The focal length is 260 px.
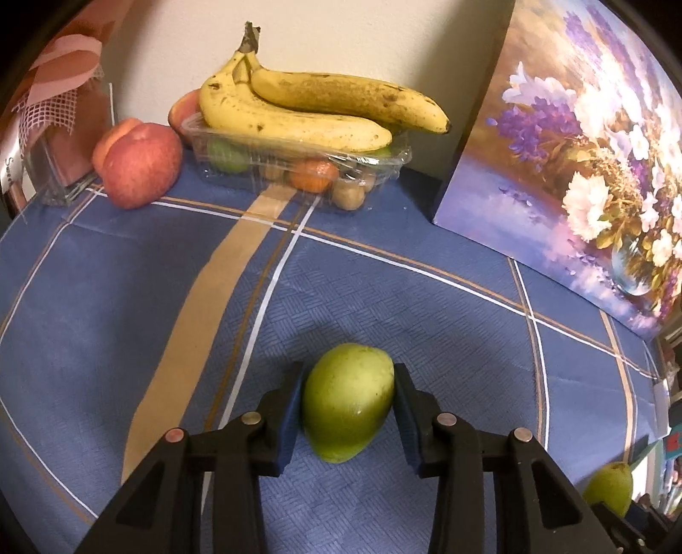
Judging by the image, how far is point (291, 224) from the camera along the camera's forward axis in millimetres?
175

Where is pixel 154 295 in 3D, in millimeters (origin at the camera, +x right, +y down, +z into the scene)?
(-112, -2, 124)

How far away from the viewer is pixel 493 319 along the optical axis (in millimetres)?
167

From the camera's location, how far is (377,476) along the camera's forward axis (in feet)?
0.333

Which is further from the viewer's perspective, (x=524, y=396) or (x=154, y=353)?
(x=524, y=396)

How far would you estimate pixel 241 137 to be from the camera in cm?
14.7

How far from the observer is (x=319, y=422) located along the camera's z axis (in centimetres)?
8.8

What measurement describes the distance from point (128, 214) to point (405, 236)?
230mm

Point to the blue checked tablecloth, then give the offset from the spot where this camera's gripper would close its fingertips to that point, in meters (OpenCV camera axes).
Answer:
(384, 298), offset (0.024, -0.035, 0.026)

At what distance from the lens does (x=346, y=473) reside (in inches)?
3.94

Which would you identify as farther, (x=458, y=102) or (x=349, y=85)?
(x=458, y=102)

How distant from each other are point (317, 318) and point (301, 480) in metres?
0.083

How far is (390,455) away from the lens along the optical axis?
4.25 inches

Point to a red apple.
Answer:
(139,160)

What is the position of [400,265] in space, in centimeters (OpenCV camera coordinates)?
(3.8, -2.3, 17.5)

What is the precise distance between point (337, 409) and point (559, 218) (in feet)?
0.836

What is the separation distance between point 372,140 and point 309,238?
8.6 centimetres

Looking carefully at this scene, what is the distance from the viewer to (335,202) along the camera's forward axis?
0.191 m

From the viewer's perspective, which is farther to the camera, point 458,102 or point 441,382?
point 458,102

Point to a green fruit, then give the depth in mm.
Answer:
(348, 401), 88 mm
